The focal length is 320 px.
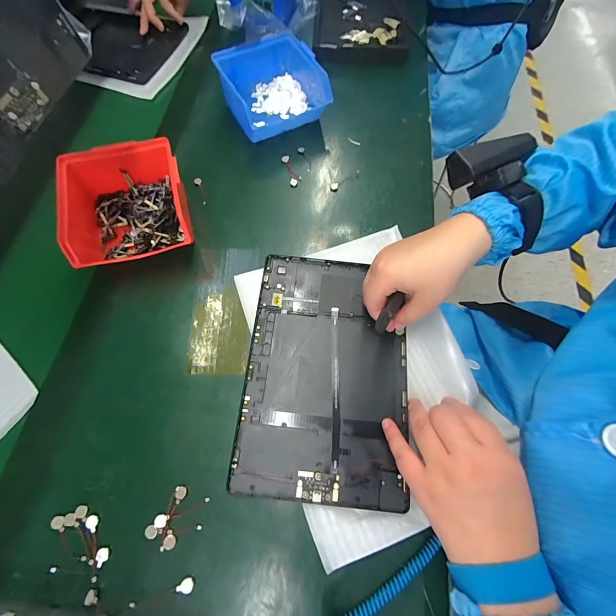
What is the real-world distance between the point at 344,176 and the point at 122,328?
32.6cm

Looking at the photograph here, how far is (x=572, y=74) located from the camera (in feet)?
4.608

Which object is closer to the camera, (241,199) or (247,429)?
(247,429)

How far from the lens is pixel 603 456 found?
0.201 m

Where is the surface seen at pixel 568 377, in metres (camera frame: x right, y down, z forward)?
(0.198, 0.052, 0.241)

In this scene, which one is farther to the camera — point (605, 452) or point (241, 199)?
point (241, 199)

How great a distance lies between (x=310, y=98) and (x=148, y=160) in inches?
10.02

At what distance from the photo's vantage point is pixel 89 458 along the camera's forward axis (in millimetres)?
289

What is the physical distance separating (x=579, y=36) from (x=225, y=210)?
6.378ft

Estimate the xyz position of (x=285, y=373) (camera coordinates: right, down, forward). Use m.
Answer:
(-0.022, 0.065, 0.313)

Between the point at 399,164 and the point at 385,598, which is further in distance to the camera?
the point at 399,164

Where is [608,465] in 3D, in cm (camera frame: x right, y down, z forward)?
(18.6, 9.8, 19.7)

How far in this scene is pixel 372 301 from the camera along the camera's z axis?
11.85 inches

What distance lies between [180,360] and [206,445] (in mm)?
88

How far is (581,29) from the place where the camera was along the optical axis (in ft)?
4.544

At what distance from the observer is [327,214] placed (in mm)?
401

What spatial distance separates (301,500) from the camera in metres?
0.270

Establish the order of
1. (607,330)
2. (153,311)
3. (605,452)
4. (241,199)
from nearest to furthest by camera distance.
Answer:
(605,452)
(607,330)
(153,311)
(241,199)

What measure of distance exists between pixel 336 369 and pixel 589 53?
6.602ft

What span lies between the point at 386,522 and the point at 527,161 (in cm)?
33.5

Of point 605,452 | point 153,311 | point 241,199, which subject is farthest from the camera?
point 241,199

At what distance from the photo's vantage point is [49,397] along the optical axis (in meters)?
0.313

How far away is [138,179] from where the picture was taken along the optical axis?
1.272ft
